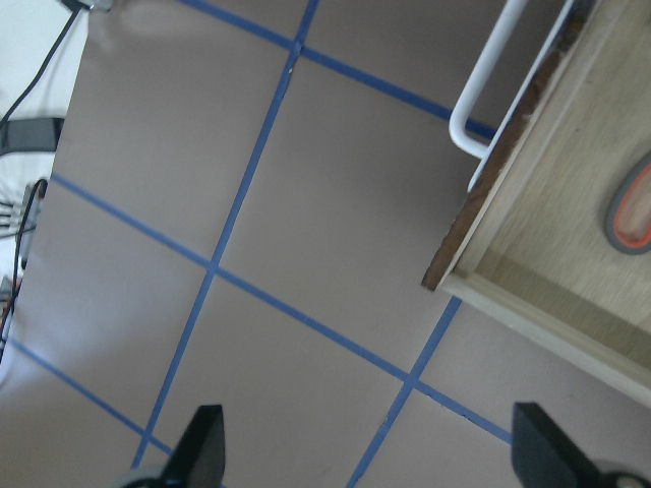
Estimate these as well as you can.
### Compare the spot at (146,141) with the spot at (596,156): which one is closer to the camera? Answer in a sentence.
In the depth comparison of the spot at (146,141) and the spot at (596,156), the closer one is the spot at (596,156).

### What's the distance from my viewpoint to the spot at (451,181)? Answer in a sentence.
The spot at (451,181) lies at roughly 42.5 centimeters from the camera.

### nearer the camera? the spot at (277,115) or the spot at (61,325)
Answer in a sentence.
Looking at the spot at (277,115) and the spot at (61,325), the camera sits closer to the spot at (277,115).

### From the camera, how far is the spot at (2,117)? Answer in a sentence.
Along the camera's viewing axis, the spot at (2,117) is 64.8 centimeters out.

### How far from the camera would you say the spot at (305,140) is? Answer in a sentence.
From the viewpoint of this photo, the spot at (305,140) is 46.2 centimeters away.

### I want to know how far the spot at (277,115) is from the spot at (2,117). Answer in a sentence.
distance from the spot at (277,115) to the spot at (2,117) is roughly 44.2 centimeters

